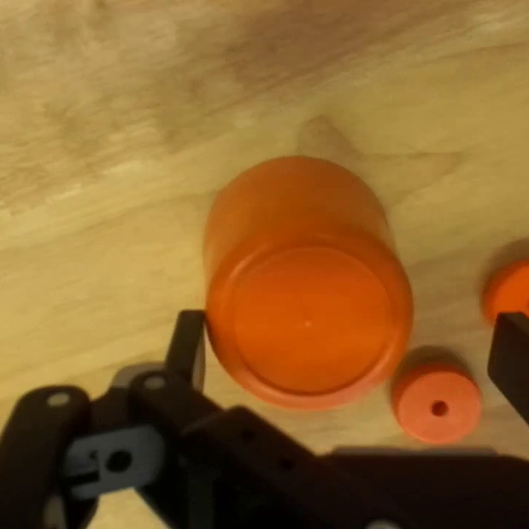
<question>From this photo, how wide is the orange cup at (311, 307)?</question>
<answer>roughly 5.7 centimetres</answer>
